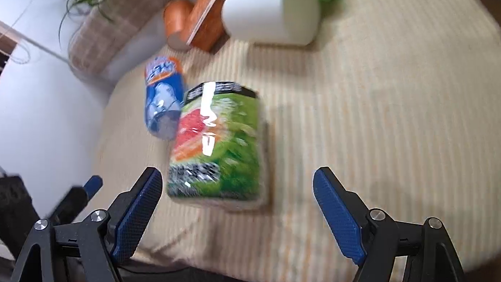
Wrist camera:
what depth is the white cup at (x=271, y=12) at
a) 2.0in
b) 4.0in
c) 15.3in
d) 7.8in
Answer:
d) 7.8in
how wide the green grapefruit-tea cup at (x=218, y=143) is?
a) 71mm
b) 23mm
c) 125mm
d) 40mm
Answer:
a) 71mm
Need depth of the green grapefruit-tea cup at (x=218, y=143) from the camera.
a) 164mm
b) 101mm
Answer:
a) 164mm
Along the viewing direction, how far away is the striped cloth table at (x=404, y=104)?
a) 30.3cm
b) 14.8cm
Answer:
b) 14.8cm
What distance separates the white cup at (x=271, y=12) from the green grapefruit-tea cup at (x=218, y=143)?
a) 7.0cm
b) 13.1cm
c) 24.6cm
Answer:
b) 13.1cm
